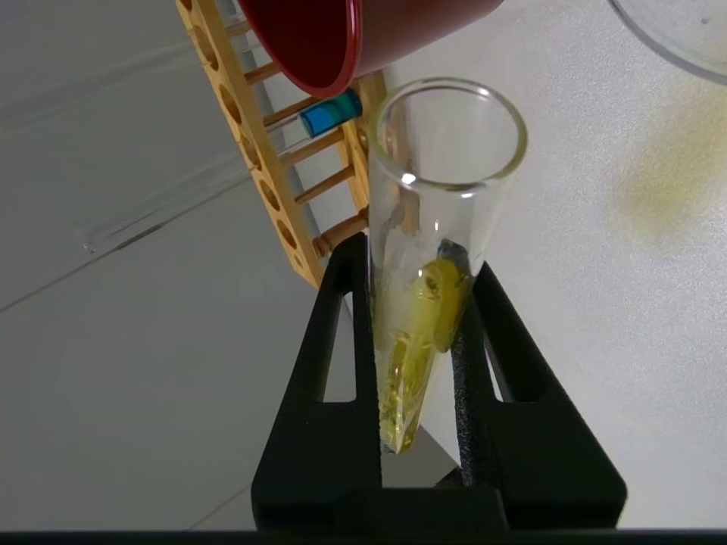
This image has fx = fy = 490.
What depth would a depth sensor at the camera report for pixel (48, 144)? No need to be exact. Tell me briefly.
Its depth is about 42 cm.

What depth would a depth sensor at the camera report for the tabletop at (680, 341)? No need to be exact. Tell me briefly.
Its depth is about 21 cm.

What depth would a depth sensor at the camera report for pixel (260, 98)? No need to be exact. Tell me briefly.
Its depth is about 49 cm.

